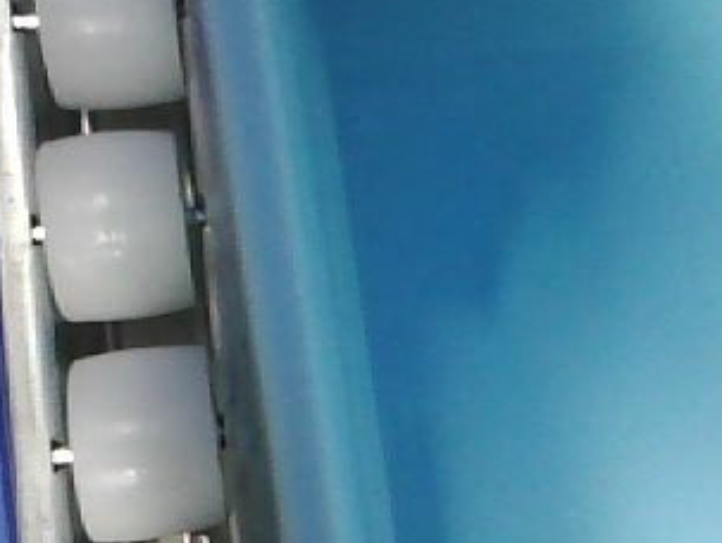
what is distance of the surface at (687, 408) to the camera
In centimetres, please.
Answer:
19.4
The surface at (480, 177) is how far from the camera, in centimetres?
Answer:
19.8
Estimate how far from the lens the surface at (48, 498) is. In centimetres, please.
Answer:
20.5
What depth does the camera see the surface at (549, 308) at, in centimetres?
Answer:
19.6
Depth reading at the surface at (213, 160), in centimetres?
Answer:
21.5
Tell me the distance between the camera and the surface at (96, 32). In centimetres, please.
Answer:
21.5
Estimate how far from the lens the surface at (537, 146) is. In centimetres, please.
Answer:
19.8
